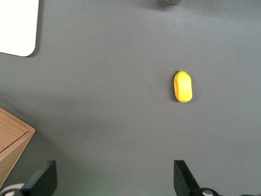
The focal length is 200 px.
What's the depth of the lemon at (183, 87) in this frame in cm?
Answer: 52.1cm.
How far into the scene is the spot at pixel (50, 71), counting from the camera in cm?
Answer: 55.3cm.
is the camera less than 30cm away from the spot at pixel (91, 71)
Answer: No.
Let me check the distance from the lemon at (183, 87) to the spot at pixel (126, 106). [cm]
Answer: 16.9cm.
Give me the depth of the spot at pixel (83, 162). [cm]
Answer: 62.6cm.
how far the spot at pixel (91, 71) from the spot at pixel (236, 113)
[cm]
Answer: 43.9cm.
